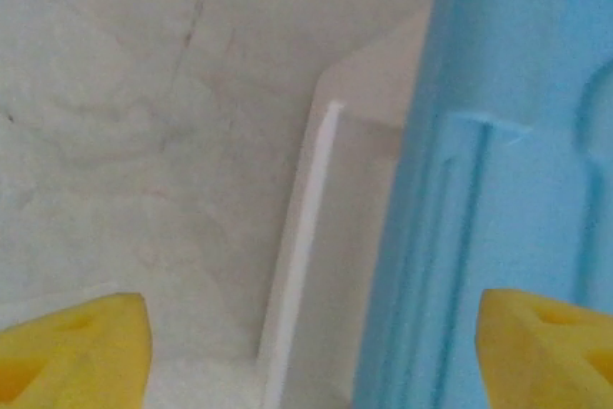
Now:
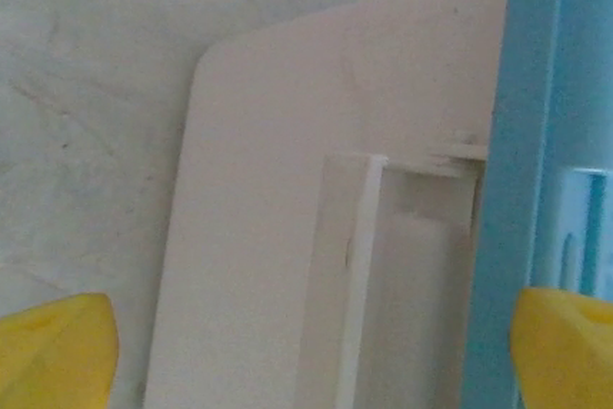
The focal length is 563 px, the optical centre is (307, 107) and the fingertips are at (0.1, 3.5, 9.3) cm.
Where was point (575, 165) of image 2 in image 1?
[453, 109]
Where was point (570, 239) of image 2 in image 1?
[449, 164]
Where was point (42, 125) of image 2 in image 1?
[217, 107]
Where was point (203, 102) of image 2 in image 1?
[324, 95]
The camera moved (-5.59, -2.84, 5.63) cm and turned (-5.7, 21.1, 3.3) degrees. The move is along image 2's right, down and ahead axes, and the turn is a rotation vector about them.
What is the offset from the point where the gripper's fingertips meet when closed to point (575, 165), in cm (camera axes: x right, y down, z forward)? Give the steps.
Same point in image 1: (453, 109)
Lens distortion: small
Corrected for the turn = (453, 109) rotated by (5.7, -21.1, -3.3) degrees = (241, 51)
Disparity in x = 241 - 575 = -334 px
Pixels from centre = 241 - 307 = -66 px
Depth = (focal length × move right - pixels from centre × move ahead) / disparity = (563 × (-5.59) - (-66) × 5.63) / (-334) = (-3147.17 - (-371.58)) / (-334) = -2775.59 / (-334) = 8.3 cm
Right of the camera = (x - centre x) × depth / focal length = (575 - 307) × 8.3 / 563 = 4.0 cm
Down from the camera = (y - centre y) × depth / focal length = (165 - 107) × 8.3 / 563 = 0.9 cm
From the fingertips = (right, down, depth) - fingertips = (4.0, 0.9, 8.3) - (0.1, 3.5, 9.3) = (3.9, -2.6, -1.0) cm
Between the fingers? no
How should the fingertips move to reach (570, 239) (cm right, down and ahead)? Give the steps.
Same point in image 1: (449, 164)
Lens distortion: small
Corrected for the turn = (449, 164) rotated by (5.7, -21.1, -3.3) degrees = (240, 104)
Disparity in x = 240 - 570 = -330 px
Pixels from centre = 240 - 307 = -67 px
Depth = (focal length × move right - pixels from centre × move ahead) / disparity = (563 × (-5.59) - (-67) × 5.63) / (-330) = (-3147.17 - (-377.21)) / (-330) = -2769.96 / (-330) = 8.4 cm
Right of the camera = (x - centre x) × depth / focal length = (570 - 307) × 8.4 / 563 = 3.9 cm
Down from the camera = (y - centre y) × depth / focal length = (239 - 107) × 8.4 / 563 = 2.0 cm
From the fingertips = (right, down, depth) - fingertips = (3.9, 2.0, 8.4) - (0.1, 3.5, 9.3) = (3.8, -1.5, -0.9) cm
Between the fingers? maybe
